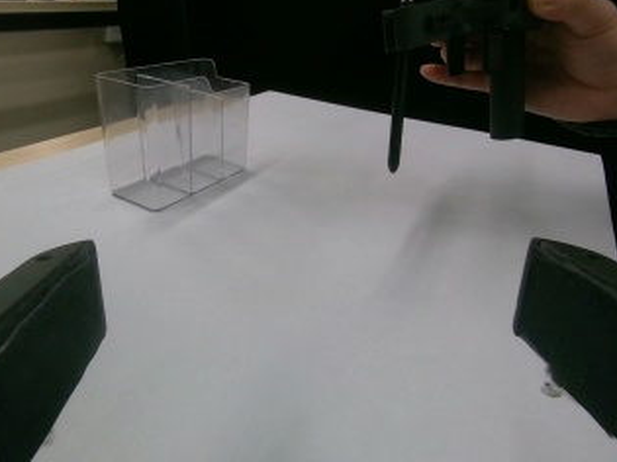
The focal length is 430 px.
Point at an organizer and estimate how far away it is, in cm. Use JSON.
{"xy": [173, 108], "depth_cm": 32.1}
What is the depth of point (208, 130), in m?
0.36
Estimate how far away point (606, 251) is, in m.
0.34
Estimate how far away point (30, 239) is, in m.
0.30
